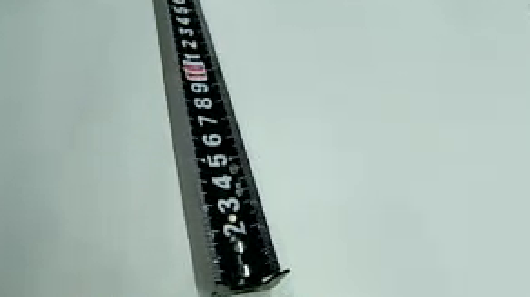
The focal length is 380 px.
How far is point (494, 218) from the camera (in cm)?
15.2
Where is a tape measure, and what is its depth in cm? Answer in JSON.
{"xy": [220, 198], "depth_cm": 13.8}
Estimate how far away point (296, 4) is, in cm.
23.0
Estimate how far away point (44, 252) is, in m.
0.130
